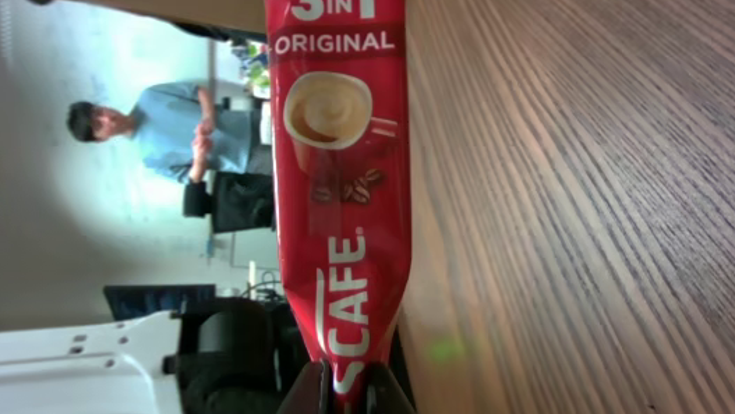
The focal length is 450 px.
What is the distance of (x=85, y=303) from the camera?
3219 millimetres

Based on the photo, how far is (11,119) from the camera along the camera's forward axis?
2591mm

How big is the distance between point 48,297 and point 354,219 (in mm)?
3865

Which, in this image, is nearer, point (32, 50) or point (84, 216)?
point (32, 50)

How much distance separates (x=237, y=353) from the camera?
0.299 metres

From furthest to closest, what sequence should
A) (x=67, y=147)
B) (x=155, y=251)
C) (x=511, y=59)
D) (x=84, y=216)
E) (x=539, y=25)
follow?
(x=155, y=251)
(x=84, y=216)
(x=67, y=147)
(x=511, y=59)
(x=539, y=25)

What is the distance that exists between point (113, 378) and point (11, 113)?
3.079 meters

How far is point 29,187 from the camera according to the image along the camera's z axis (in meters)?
2.811

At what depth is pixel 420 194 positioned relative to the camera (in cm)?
34.1

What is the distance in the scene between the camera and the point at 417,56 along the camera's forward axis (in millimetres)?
355

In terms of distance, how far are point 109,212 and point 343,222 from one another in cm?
342.2

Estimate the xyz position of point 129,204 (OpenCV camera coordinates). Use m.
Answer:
(-1.635, -0.019, 3.032)

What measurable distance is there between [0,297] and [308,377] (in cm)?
394.5

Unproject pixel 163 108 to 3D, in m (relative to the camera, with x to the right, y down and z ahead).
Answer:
(-1.069, -0.520, 2.340)

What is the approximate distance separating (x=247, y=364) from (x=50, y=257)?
11.410 ft

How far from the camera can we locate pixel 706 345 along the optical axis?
138 millimetres

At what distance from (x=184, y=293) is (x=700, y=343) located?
1.613 m

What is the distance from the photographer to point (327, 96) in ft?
0.285

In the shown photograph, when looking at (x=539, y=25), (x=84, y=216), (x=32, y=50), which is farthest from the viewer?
(x=84, y=216)

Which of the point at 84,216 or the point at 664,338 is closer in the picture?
the point at 664,338

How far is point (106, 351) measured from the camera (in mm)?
291

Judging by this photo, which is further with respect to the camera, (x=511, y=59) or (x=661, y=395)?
(x=511, y=59)

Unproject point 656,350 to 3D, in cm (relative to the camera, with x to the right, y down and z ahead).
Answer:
(9.7, 4.8, 15.4)
